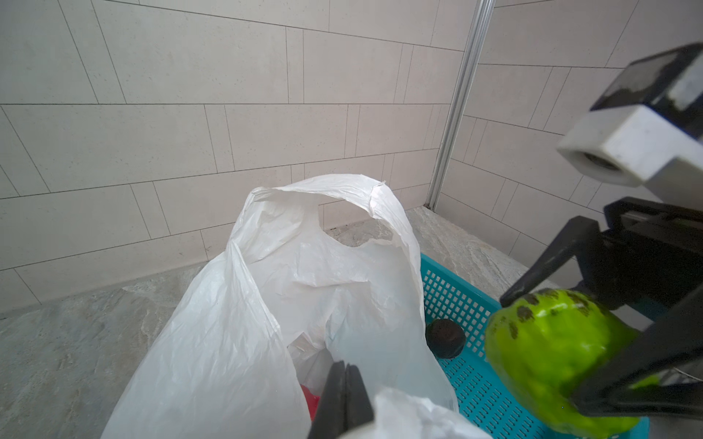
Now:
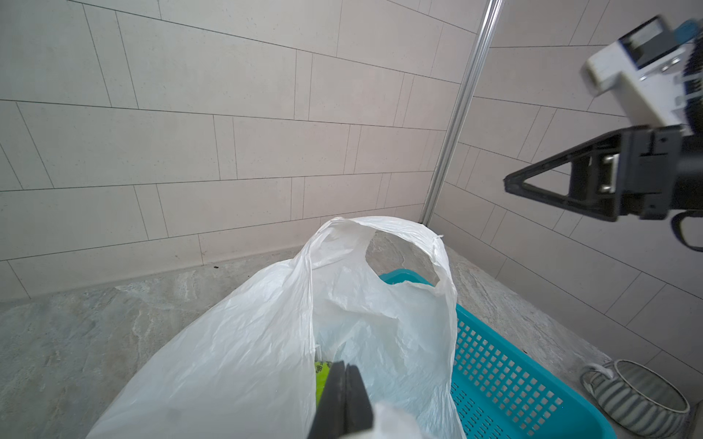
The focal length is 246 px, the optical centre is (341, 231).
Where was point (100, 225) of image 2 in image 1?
[101, 227]
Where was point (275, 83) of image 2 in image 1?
[266, 65]
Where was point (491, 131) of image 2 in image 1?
[498, 100]
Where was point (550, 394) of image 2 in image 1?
hidden
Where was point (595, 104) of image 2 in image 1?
[614, 58]
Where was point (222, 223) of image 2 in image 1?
[224, 217]
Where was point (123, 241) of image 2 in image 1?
[126, 242]
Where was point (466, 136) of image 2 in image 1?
[471, 108]
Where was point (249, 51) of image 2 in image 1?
[235, 32]
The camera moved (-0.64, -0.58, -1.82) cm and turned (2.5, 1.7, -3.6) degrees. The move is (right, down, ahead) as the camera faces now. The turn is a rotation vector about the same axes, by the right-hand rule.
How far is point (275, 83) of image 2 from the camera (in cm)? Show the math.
In image 1: (266, 65)
Lens distortion: small, but non-square pixels can throw off triangulation
Depth ≈ 53.1 cm
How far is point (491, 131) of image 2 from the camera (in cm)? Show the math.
In image 1: (498, 100)
Lens distortion: small, but non-square pixels can throw off triangulation
Depth ≈ 75.3 cm
